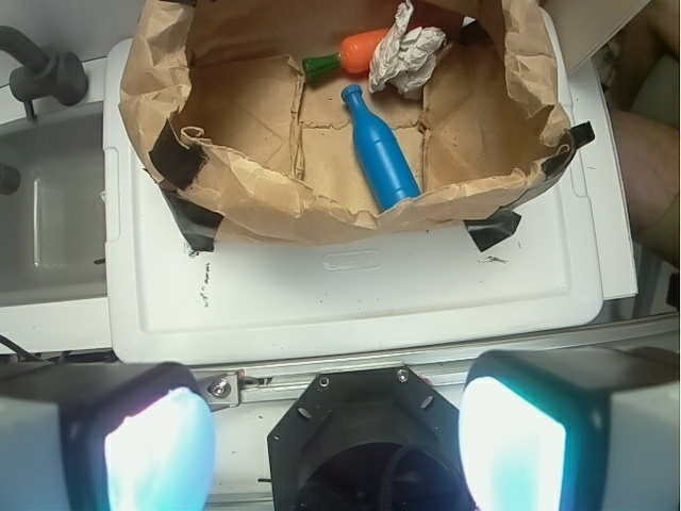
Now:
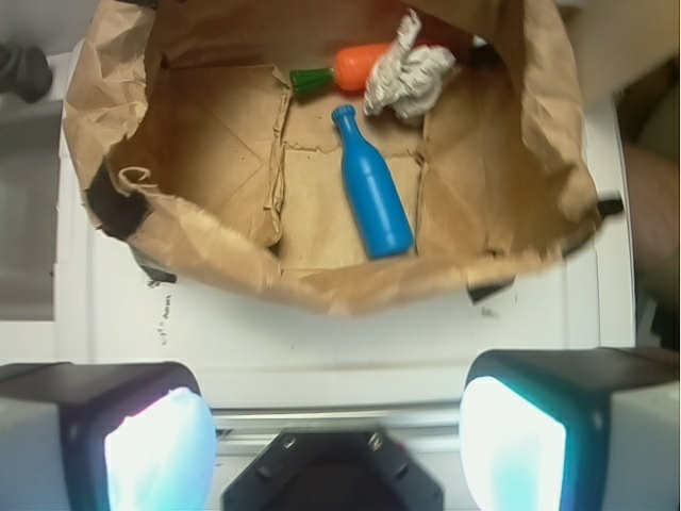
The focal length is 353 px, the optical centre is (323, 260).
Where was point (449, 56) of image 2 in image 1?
[440, 33]
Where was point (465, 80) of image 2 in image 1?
[457, 55]
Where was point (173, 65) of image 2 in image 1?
[200, 63]
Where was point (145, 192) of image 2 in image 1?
[202, 143]
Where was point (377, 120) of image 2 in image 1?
[381, 97]
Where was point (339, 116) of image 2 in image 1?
[348, 94]
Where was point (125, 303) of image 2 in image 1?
[169, 272]
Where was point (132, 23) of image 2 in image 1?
[176, 19]
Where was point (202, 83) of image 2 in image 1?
[226, 76]
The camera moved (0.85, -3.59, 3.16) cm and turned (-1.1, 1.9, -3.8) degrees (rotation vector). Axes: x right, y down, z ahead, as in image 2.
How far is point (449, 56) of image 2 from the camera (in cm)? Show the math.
Match in image 1: (440, 33)
Lens distortion: too large to triangulate
Depth by eye ≈ 21.8 cm
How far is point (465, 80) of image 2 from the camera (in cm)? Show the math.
Match in image 1: (457, 55)
Lens distortion: too large to triangulate
Depth by eye ≈ 25.8 cm
